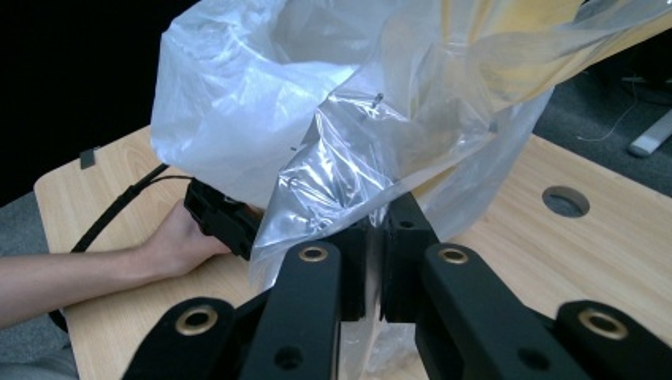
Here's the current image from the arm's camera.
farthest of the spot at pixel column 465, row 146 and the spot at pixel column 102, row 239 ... The spot at pixel column 102, row 239.
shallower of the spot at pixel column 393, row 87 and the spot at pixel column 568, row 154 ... The spot at pixel column 393, row 87.
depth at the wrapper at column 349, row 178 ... 10.3 centimeters.
